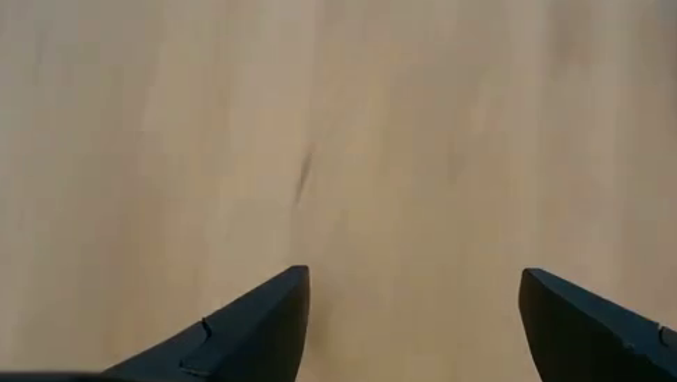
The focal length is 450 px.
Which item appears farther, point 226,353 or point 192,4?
point 192,4

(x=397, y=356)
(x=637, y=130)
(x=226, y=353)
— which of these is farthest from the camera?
(x=637, y=130)

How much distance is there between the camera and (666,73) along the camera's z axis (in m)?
0.272

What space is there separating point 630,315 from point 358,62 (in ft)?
0.759

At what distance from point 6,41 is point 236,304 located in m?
0.294

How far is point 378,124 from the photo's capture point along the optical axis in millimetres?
270

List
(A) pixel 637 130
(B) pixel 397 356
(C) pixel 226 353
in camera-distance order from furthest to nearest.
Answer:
(A) pixel 637 130
(B) pixel 397 356
(C) pixel 226 353

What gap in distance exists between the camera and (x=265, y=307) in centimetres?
8.1

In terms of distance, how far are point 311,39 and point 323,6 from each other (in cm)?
2.4

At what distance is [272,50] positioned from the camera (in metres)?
0.281

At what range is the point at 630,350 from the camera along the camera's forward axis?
6.3cm

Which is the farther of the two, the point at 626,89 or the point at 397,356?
the point at 626,89

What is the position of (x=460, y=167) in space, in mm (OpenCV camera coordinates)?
(73, -13, 264)

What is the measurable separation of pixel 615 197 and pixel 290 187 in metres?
0.194

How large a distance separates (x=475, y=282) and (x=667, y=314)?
0.115 metres

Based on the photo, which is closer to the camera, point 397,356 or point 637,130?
point 397,356

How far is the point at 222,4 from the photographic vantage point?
11.35 inches

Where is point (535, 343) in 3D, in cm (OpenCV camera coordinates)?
(4.3, 3.3, 9.3)

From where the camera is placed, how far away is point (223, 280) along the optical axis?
25.6 cm

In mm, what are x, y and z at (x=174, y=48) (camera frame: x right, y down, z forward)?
(-99, -86, 284)

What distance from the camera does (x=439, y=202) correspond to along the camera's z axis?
26.0cm

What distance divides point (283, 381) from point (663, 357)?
0.065 metres

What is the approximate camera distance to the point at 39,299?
0.257m
